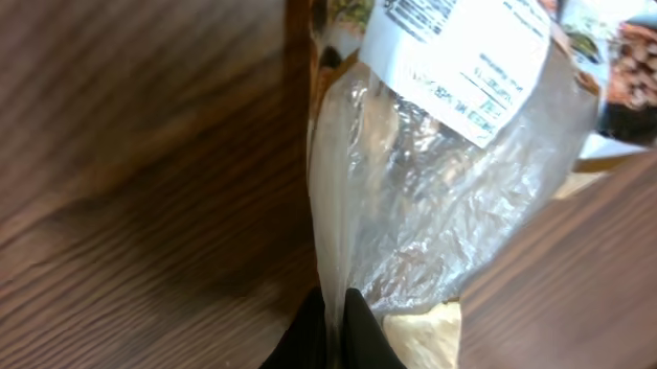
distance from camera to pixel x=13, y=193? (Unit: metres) 0.128 m
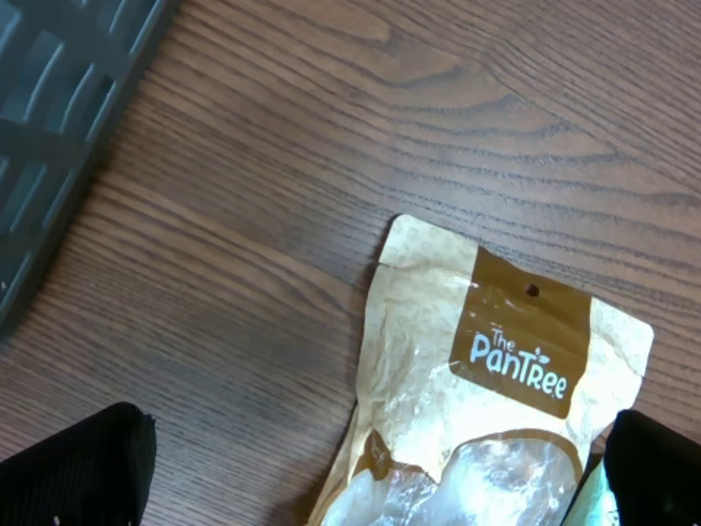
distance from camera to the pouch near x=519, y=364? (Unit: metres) 0.212 m
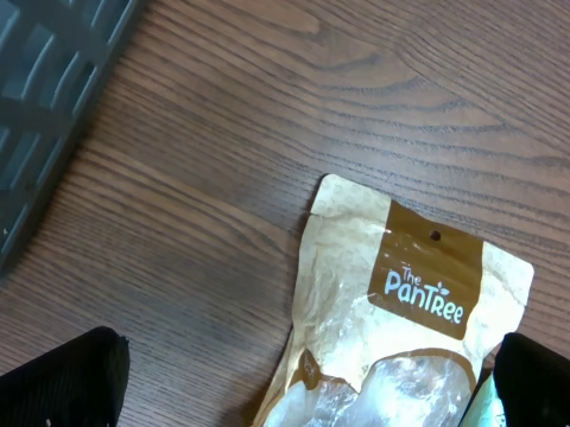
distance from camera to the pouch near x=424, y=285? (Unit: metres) 0.214 m
